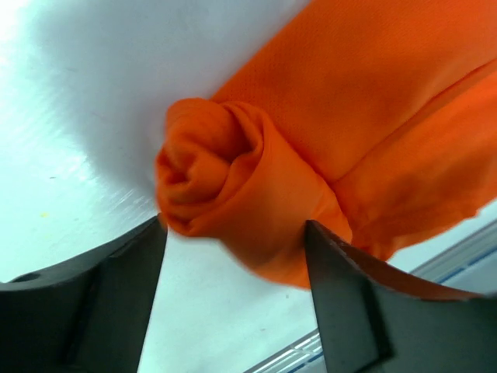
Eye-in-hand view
State the distance between the gripper fingertips and the fabric at (356, 126). Use metres. Tell me briefly.

roughly 0.076 m

